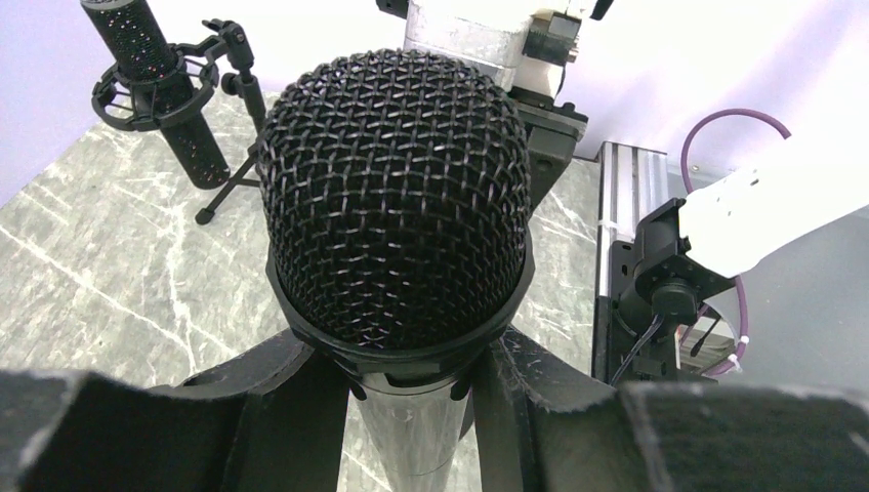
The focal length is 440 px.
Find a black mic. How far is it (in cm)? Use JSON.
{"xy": [394, 171], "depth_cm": 6.3}
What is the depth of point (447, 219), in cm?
6.5
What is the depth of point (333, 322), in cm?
7.6
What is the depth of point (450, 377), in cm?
9.9
